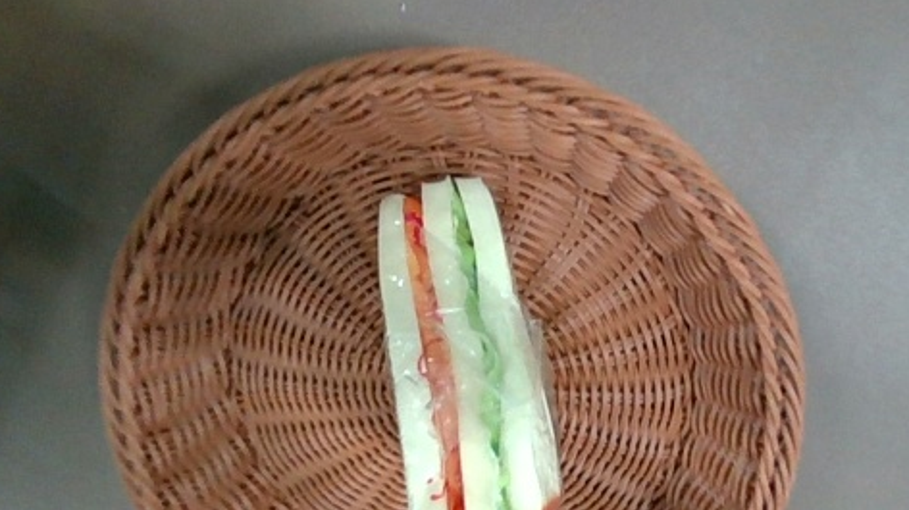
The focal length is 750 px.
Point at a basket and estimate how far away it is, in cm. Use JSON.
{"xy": [243, 364], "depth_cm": 35.2}
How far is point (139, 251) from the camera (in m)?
0.298
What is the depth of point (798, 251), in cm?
33.6
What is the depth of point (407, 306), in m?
0.270
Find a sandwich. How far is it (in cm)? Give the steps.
Position in the image: (482, 478)
Edges: (394, 389), (541, 370)
Size in the image = √((541 − 394)² + (389 − 370)²) = 148 px
Actual size ≈ 5.2 cm
Depth = focal length × actual size / size in the image = 750 × 5.2 / 148 = 26.4 cm
